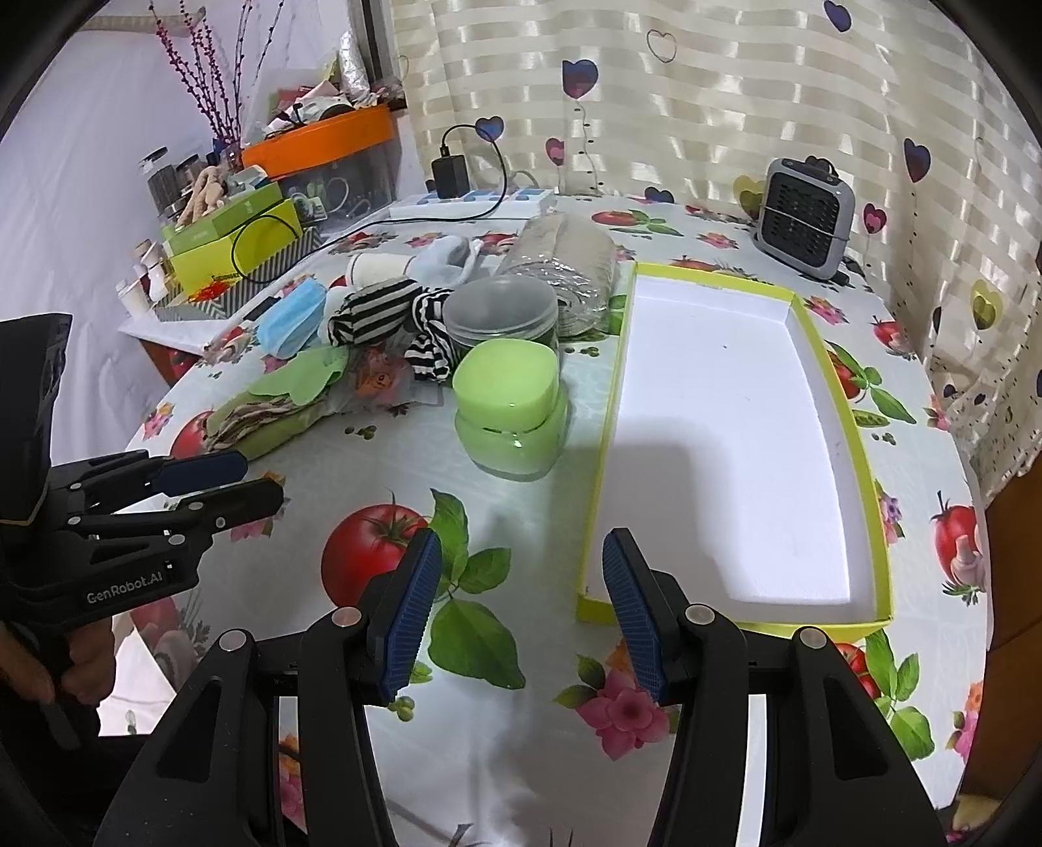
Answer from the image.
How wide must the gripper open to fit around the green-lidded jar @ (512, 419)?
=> About 55 mm.
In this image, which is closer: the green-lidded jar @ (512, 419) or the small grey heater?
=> The green-lidded jar.
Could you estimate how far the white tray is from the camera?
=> About 205 mm.
